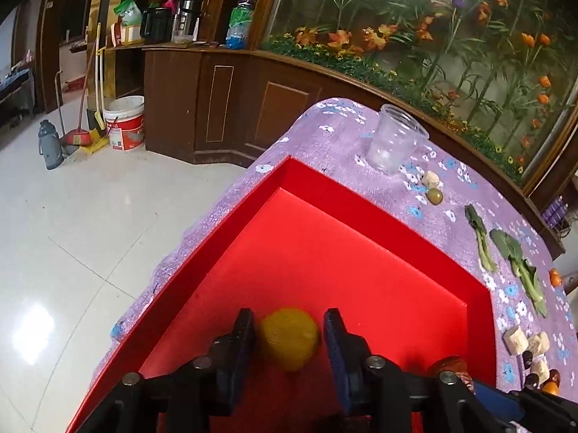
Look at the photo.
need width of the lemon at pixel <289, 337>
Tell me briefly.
A gripper closing on the lemon at pixel <289, 337> needs an opening of about 29 millimetres.
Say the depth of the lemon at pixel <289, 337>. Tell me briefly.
The depth of the lemon at pixel <289, 337> is 105 millimetres.
